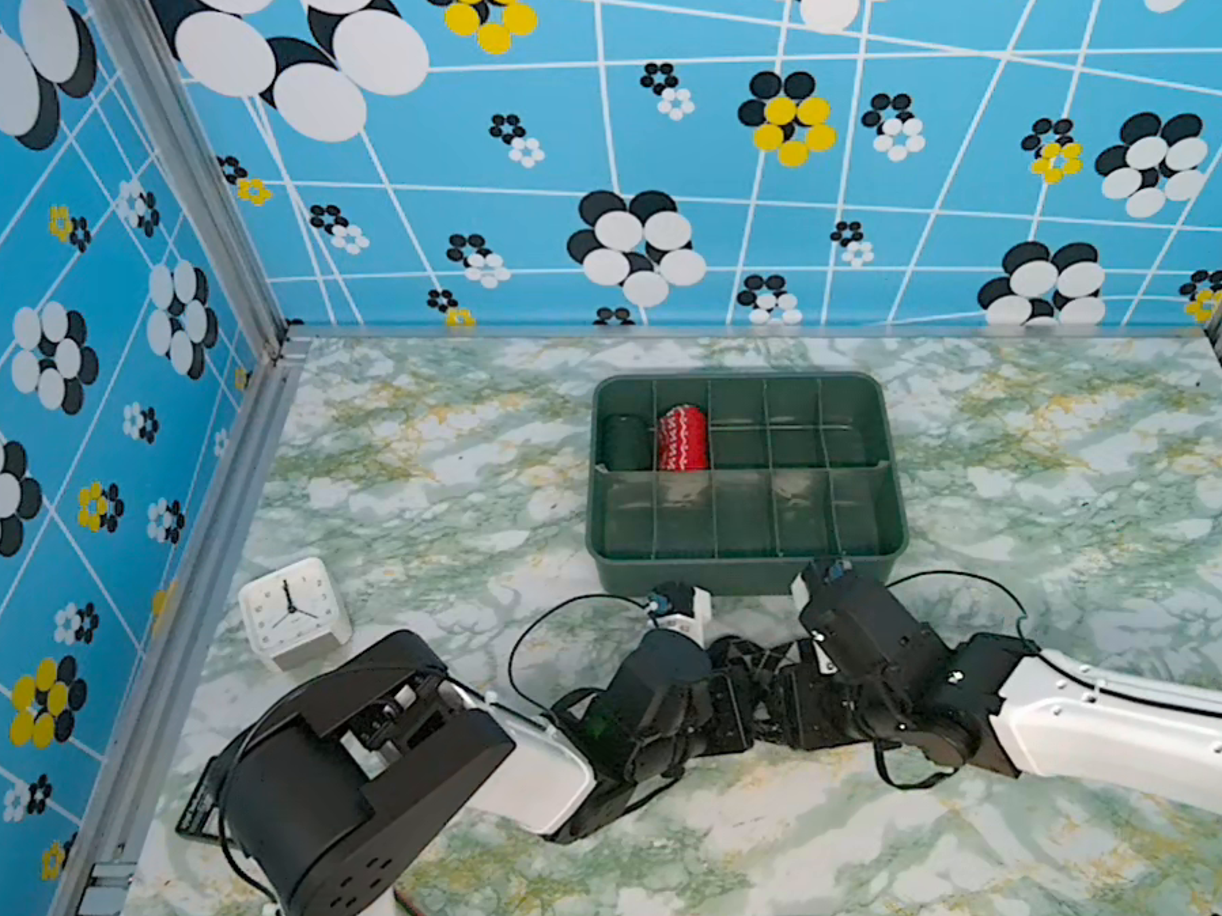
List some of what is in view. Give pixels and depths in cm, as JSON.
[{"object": "green compartment tray", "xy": [680, 470], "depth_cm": 103.1}, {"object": "red soda can", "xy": [687, 438], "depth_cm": 104.9}, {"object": "white square clock", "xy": [288, 612], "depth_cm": 95.7}, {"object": "dark green roll in tray", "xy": [628, 438], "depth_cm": 104.9}]
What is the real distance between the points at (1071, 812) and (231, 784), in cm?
68.9
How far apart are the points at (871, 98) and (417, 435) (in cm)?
61.3
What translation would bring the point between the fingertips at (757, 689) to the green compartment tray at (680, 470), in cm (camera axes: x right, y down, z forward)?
-7.2, -19.7, 10.8
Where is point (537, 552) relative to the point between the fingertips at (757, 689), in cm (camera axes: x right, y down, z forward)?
-21.9, -11.2, 10.9
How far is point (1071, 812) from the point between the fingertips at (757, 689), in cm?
28.8
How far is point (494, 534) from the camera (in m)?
1.050
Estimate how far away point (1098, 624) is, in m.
0.981
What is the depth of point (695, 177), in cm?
110.9
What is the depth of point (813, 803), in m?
0.870
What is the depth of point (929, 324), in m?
1.269
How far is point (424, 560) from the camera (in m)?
1.028
